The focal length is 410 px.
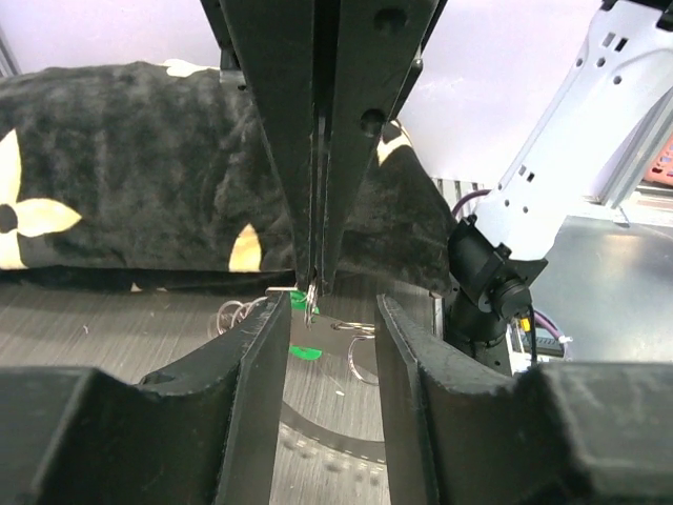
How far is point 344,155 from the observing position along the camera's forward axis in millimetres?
132

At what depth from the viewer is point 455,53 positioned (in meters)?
0.57

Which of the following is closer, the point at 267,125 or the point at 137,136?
the point at 267,125

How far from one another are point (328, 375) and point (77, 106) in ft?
1.22

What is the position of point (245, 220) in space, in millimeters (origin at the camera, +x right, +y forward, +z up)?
(-90, 408, 34)

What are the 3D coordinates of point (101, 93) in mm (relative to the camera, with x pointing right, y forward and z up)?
(-241, 418, 165)

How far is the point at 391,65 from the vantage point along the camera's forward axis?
0.354ft

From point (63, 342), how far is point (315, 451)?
0.998 ft

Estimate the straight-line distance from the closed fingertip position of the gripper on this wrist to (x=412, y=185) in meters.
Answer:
0.26

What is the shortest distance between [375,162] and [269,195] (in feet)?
0.35

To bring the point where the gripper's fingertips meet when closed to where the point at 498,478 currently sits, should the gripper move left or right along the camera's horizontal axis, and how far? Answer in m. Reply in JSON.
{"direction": "right", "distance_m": 0.020}

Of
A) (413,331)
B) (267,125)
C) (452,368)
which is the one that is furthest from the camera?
(267,125)

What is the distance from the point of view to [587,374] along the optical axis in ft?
0.11

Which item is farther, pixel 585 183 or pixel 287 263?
pixel 287 263

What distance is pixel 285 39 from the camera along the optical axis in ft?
0.33

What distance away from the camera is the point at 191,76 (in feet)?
1.47

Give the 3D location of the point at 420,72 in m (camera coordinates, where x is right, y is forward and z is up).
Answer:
(0.029, 0.143, 0.064)

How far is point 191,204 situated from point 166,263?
0.218 ft

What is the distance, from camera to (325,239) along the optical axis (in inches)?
6.08

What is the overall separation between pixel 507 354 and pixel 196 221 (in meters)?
0.36

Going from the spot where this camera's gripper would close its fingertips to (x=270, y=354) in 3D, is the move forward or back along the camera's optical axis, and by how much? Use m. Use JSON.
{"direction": "back", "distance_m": 0.047}

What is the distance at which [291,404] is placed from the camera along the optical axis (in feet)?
1.35

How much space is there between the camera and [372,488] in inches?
14.16

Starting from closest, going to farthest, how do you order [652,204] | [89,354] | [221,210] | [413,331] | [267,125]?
1. [413,331]
2. [267,125]
3. [221,210]
4. [89,354]
5. [652,204]

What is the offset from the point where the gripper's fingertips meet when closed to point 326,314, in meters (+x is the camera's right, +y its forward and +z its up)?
(-0.010, 0.349, -0.055)

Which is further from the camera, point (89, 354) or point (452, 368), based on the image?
point (89, 354)

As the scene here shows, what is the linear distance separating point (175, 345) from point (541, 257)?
0.39 metres
